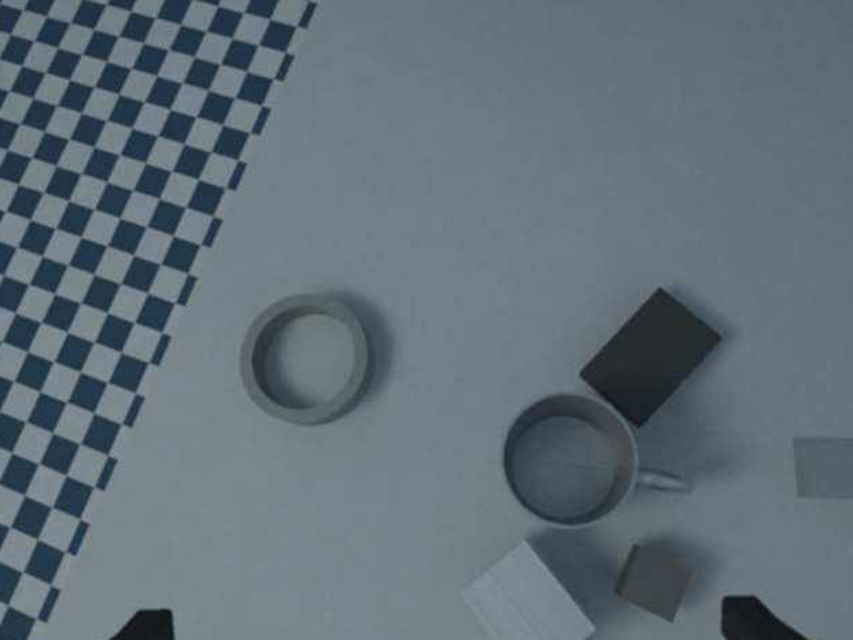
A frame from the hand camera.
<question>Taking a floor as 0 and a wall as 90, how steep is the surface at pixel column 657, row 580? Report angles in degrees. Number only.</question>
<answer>0</answer>
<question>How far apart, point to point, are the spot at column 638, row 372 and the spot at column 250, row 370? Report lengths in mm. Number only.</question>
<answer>272</answer>
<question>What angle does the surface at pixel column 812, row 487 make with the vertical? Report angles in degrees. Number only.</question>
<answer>0</answer>
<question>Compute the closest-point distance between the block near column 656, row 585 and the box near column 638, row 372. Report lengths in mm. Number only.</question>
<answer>77</answer>
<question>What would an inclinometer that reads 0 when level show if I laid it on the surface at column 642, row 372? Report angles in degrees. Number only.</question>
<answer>0</answer>
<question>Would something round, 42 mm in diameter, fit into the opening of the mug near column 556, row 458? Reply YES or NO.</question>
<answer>YES</answer>
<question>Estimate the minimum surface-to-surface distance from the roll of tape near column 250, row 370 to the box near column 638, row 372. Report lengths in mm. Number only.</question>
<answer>149</answer>
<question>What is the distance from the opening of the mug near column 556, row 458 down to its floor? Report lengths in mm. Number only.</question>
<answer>83</answer>
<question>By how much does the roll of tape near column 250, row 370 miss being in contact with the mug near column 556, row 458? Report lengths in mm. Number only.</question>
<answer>112</answer>
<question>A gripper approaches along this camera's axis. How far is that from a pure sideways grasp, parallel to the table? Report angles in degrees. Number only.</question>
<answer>72</answer>
